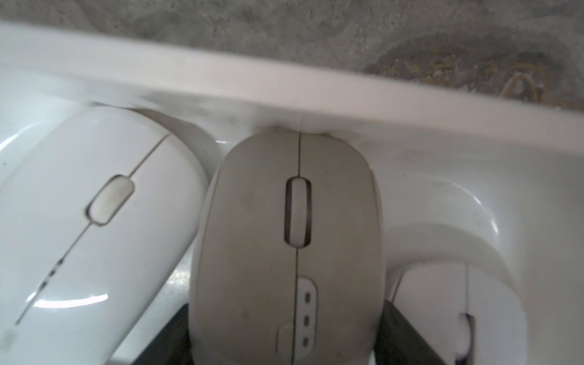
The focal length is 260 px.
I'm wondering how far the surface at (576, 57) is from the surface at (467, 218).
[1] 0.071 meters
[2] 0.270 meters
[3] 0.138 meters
1
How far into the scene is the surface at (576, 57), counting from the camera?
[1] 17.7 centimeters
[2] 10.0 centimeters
2
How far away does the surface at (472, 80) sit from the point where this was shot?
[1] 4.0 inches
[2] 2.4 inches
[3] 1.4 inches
1
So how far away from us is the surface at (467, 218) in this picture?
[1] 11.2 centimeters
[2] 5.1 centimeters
1
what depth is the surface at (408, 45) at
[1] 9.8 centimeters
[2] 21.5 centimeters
1
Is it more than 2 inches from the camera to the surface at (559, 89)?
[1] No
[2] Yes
2
